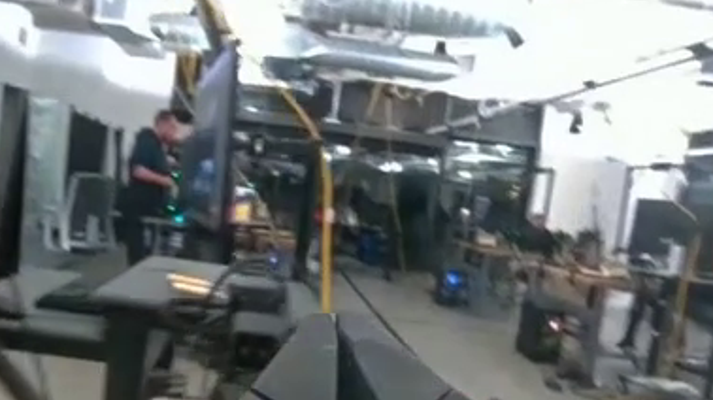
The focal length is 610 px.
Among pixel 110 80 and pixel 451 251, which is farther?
pixel 451 251

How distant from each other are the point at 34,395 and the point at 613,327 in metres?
5.412

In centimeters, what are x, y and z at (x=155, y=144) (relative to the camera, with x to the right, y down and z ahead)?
(-160.1, -44.2, 471.3)

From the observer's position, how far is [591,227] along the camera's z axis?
6330mm

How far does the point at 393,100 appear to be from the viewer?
664.7 cm

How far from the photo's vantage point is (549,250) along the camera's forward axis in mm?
5964

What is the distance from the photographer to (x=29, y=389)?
0.625 m

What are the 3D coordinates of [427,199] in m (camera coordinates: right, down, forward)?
(0.716, 0.000, 6.613)

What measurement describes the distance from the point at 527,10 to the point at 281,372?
5474 mm

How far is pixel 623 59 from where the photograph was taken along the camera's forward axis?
220.53 inches

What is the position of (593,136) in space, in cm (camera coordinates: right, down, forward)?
(229.6, -60.9, 640.6)

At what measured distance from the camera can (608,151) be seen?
20.968 feet

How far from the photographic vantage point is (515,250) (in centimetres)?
645.0

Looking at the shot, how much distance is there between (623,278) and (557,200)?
5.013 feet

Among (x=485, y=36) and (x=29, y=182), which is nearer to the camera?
(x=29, y=182)

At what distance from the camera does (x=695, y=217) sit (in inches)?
176.48

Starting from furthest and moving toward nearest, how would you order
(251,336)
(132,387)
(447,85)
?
(447,85) → (132,387) → (251,336)

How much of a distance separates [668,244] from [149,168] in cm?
382.9

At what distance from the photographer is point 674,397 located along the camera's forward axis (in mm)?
4088

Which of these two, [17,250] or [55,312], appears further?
[17,250]

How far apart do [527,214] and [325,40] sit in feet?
8.781

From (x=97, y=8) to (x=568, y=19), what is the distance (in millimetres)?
4185

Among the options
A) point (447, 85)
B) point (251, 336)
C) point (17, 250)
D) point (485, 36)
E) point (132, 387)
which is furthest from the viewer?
point (447, 85)
